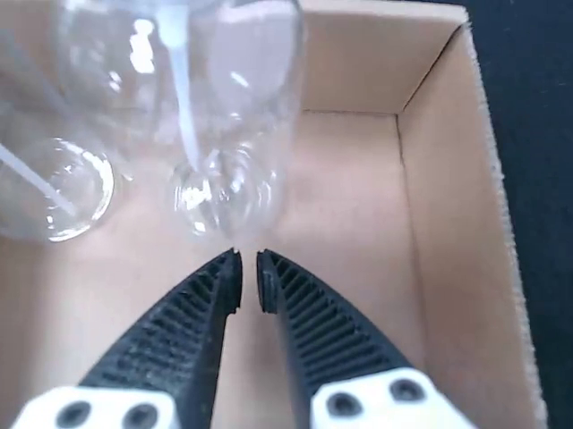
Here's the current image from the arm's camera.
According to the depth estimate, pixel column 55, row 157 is 14.7 centimetres from the camera.
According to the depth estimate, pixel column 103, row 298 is 14.5 centimetres from the camera.
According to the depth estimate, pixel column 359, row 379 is 8.0 centimetres from the camera.
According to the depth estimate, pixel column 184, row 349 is 8.9 centimetres from the camera.
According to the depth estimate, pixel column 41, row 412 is 7.1 centimetres from the camera.
